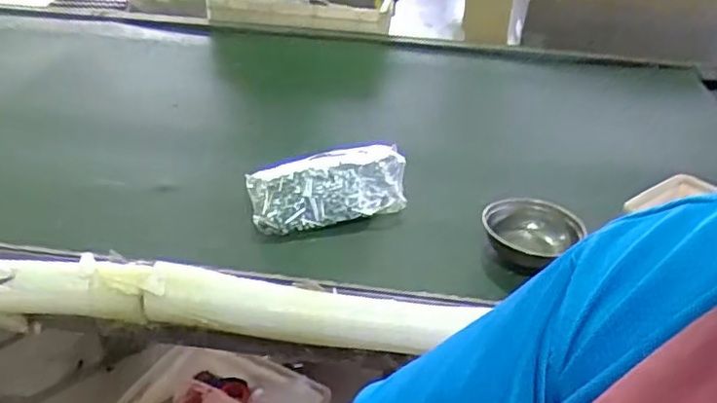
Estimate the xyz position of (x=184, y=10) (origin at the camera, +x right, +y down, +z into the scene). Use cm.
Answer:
(-62.6, -68.9, 224.9)

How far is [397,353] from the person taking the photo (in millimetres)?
850

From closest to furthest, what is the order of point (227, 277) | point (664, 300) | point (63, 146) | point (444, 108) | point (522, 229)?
point (664, 300) < point (227, 277) < point (522, 229) < point (63, 146) < point (444, 108)

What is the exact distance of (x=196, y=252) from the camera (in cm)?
125.6

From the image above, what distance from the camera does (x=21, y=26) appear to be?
5.147 feet

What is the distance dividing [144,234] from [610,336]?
108.7 centimetres

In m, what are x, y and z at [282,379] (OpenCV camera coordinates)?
(-0.218, 0.507, 1.779)

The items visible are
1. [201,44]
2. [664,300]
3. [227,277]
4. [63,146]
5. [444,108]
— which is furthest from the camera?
[201,44]

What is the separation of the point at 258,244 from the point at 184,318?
0.182m

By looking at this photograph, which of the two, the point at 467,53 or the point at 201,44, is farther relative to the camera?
the point at 201,44

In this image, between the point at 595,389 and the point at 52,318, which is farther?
the point at 52,318

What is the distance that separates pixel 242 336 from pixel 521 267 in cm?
43.8

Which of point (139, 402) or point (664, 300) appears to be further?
point (139, 402)

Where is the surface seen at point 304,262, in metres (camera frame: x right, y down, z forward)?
(-0.092, 0.103, 1.061)

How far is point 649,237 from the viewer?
0.249m

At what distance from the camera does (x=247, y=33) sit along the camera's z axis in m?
2.026

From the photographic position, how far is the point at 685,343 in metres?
0.212

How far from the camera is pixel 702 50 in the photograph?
68.18 inches

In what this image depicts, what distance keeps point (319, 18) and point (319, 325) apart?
1408 millimetres

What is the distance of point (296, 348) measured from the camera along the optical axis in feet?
2.909

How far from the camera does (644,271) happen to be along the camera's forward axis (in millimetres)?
238

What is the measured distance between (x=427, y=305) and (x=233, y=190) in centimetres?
54.2

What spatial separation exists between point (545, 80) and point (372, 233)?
0.898 meters
